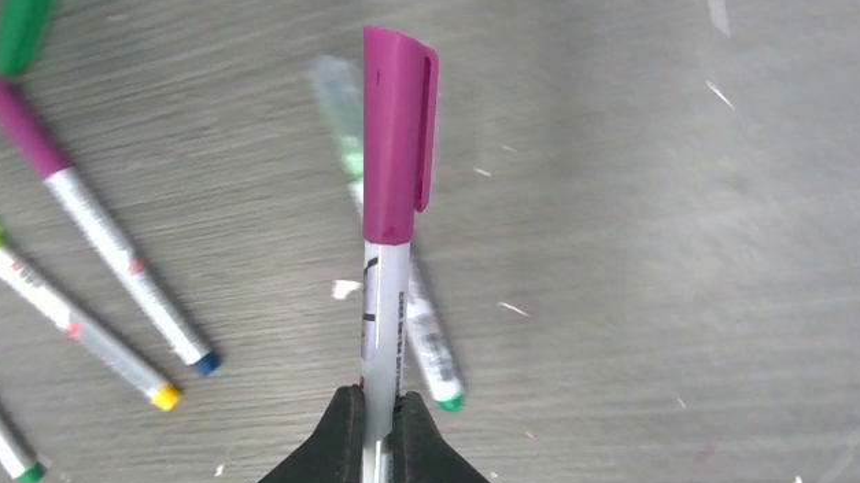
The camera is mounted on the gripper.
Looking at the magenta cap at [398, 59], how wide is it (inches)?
0.6
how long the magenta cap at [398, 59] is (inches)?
1.6
